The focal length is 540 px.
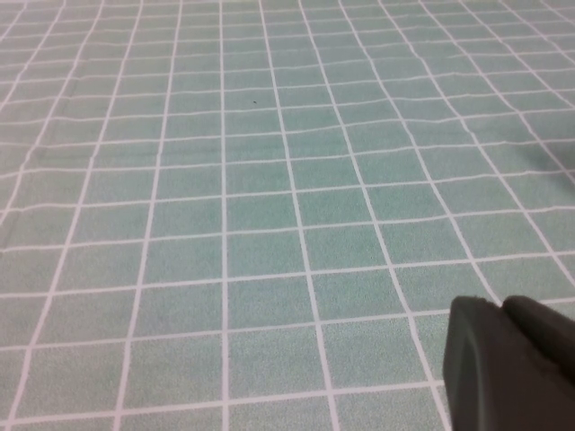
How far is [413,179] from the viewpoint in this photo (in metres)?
0.395

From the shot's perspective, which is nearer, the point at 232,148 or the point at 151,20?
the point at 232,148

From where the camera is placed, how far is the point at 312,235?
0.352 meters

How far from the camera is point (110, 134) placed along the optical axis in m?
0.453

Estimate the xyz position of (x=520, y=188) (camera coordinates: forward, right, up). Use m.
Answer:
(0.383, 0.166, 0.024)

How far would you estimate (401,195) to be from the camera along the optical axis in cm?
38.1

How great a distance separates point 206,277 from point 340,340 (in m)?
0.090

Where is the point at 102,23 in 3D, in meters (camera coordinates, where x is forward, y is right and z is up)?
(0.651, -0.216, 0.237)

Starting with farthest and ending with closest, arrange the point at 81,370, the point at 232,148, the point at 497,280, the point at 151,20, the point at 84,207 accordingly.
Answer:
the point at 151,20, the point at 232,148, the point at 84,207, the point at 497,280, the point at 81,370

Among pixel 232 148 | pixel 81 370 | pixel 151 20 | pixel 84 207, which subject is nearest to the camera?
pixel 81 370

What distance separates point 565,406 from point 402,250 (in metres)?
0.270

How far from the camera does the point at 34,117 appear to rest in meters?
0.477

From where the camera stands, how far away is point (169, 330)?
0.295 meters

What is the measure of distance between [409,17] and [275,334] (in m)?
0.480

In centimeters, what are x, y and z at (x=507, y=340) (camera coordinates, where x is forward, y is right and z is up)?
(9.1, 3.7, -2.0)

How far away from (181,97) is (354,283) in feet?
0.898

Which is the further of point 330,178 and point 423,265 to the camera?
point 330,178

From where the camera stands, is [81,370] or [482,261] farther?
[482,261]

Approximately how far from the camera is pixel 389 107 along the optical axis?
1.563 ft

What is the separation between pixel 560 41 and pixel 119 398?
0.546 m

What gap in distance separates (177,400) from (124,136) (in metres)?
0.256

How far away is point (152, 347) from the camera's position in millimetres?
287

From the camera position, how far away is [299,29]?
62.3 cm
